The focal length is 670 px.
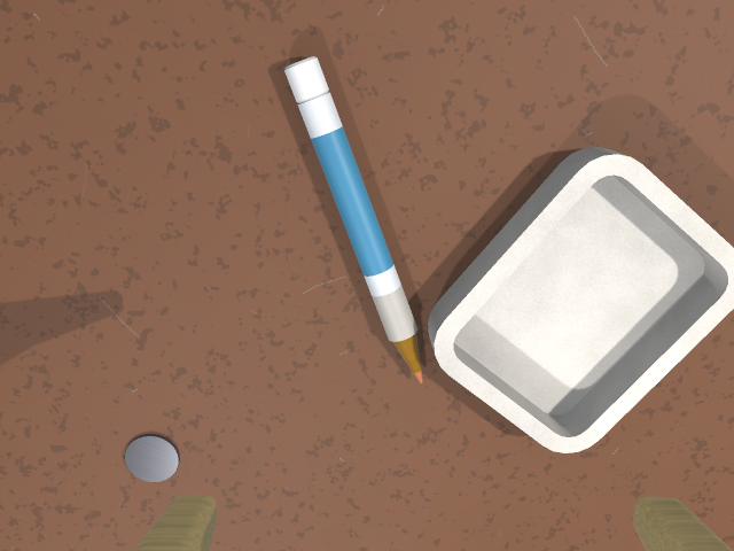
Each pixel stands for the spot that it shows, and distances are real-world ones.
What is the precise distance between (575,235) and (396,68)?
0.100 metres

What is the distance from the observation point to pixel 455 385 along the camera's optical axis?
11.87 inches

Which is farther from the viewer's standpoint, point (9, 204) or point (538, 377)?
point (538, 377)

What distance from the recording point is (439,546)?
32.8 cm

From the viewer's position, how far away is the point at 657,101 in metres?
0.266

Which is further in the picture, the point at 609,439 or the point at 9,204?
the point at 609,439

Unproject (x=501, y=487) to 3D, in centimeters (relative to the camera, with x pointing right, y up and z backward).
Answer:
(6.4, -10.0, -31.9)

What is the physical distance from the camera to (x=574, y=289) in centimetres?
28.6

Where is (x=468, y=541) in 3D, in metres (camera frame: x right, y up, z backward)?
(0.049, -0.129, -0.328)

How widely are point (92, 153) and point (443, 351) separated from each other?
0.525 ft

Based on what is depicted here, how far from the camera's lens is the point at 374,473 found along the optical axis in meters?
0.314

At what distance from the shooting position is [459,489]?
12.53 inches

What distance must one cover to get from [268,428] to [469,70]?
177mm

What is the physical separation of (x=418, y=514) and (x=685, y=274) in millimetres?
163

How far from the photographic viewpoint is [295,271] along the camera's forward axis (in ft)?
0.928

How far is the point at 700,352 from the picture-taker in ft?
0.985

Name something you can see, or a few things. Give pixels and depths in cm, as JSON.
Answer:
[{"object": "coin", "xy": [151, 458], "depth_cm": 30.6}, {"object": "marker", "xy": [354, 207], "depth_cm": 26.2}, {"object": "tray", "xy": [584, 300], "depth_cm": 28.7}]
